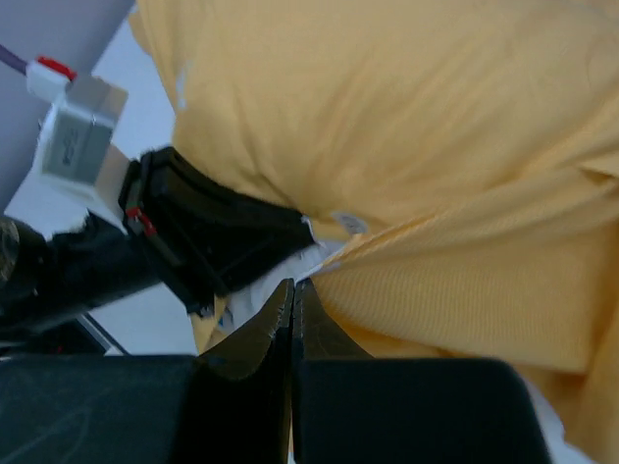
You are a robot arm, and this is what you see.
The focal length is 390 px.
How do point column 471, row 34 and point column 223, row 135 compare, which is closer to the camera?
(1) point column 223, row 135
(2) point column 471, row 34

2

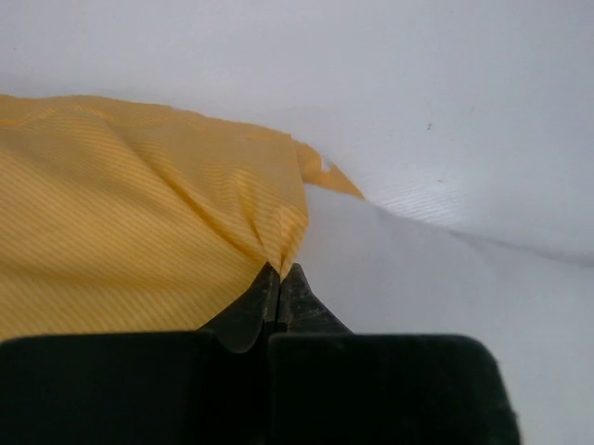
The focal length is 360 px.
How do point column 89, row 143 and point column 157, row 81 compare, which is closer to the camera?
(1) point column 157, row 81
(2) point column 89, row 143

2

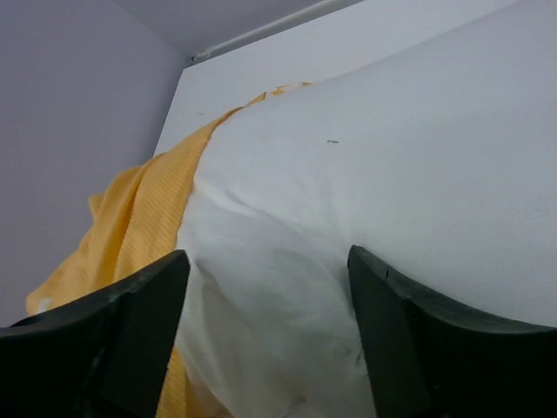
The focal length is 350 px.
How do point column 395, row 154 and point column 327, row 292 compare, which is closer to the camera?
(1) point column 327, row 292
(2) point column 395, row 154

1

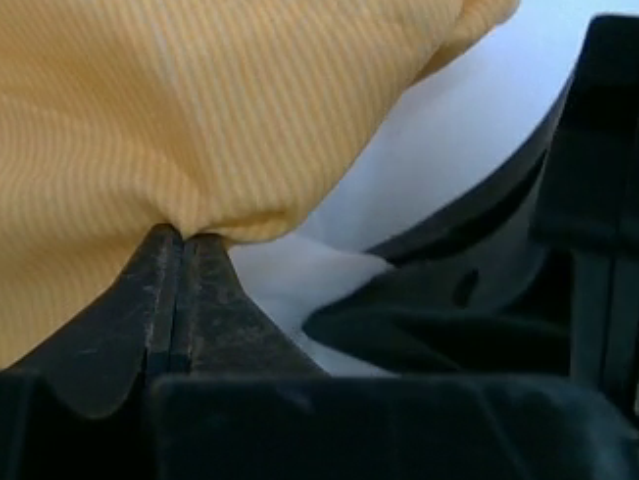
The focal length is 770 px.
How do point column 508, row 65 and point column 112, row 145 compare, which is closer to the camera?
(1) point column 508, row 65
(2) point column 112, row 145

2

